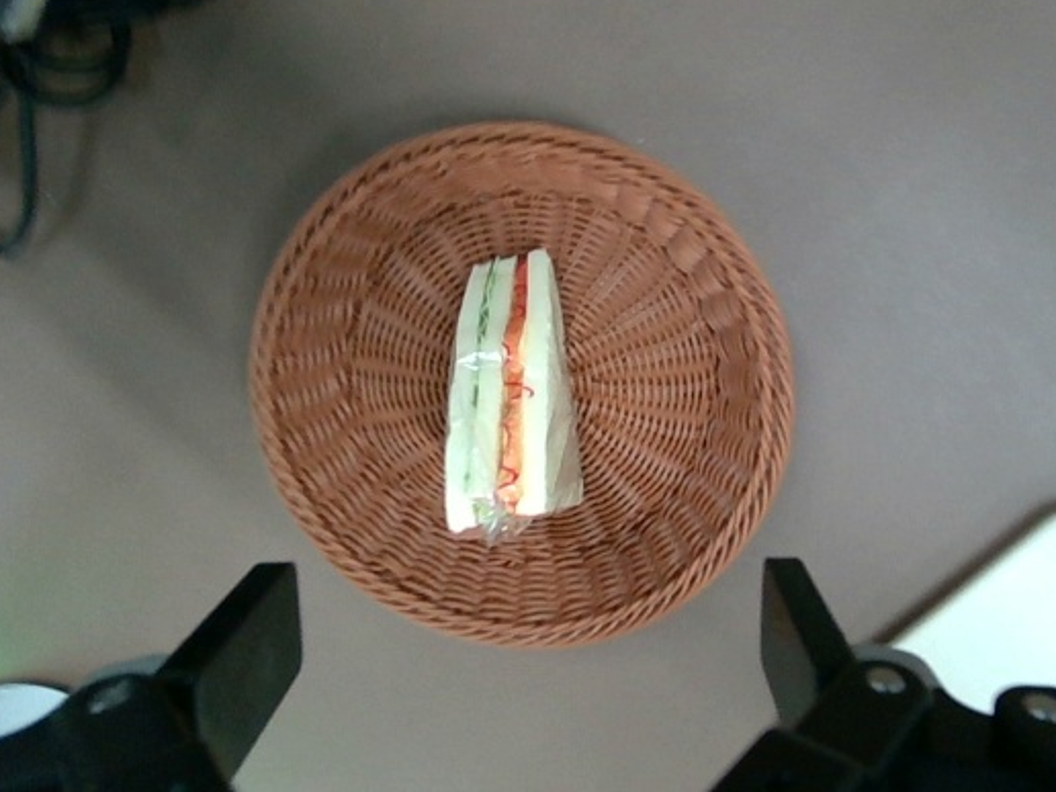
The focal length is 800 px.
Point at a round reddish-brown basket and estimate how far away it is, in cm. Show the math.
Position in the image: (678, 346)
Edges: (252, 384), (790, 384)
Apparent span = 790 - 252 = 538 px
Real span: about 28.9 cm
Depth = focal length * real span / apparent span = 800 * 28.9 / 538 = 43.0 cm
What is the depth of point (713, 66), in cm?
43.5
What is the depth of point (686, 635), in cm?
50.5
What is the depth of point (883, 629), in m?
0.50
